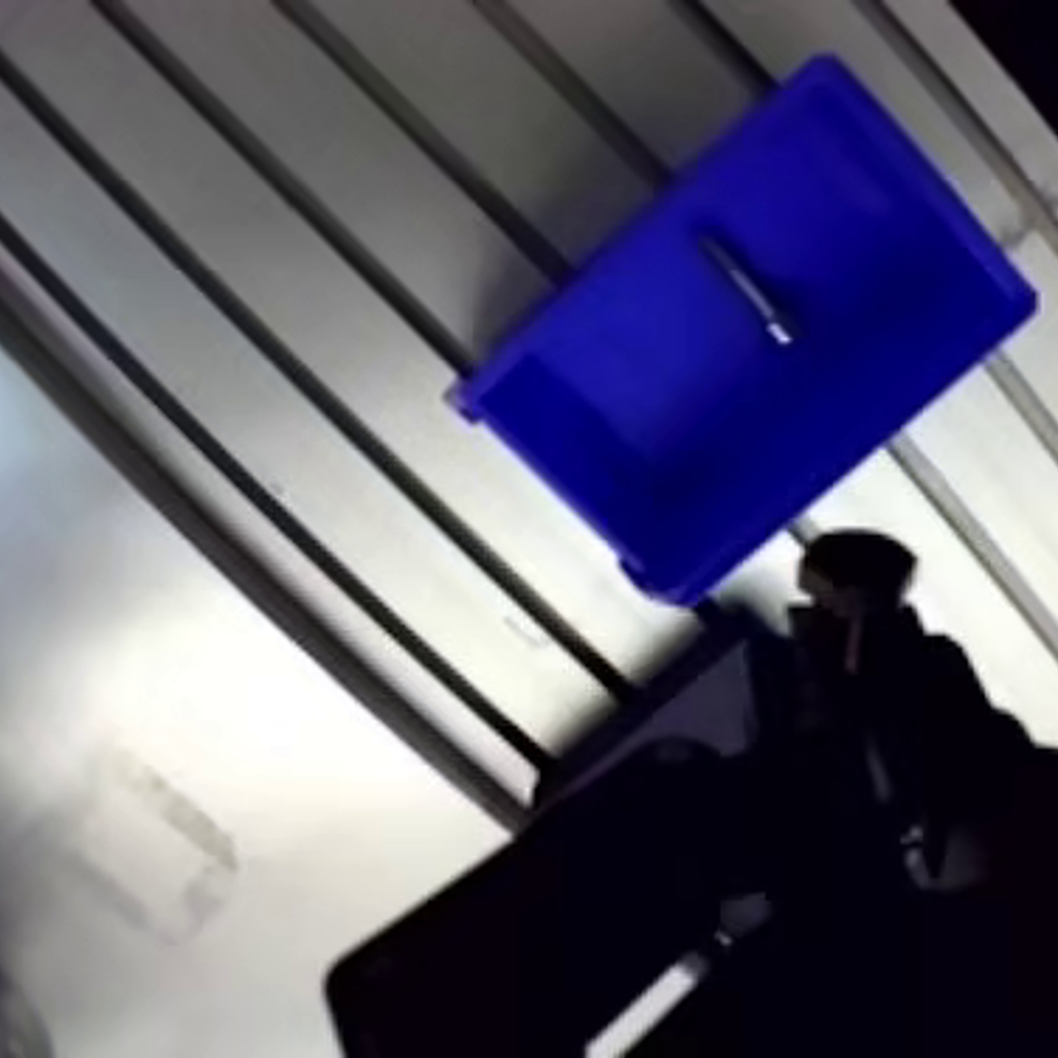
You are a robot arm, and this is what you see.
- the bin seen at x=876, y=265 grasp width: 10 cm
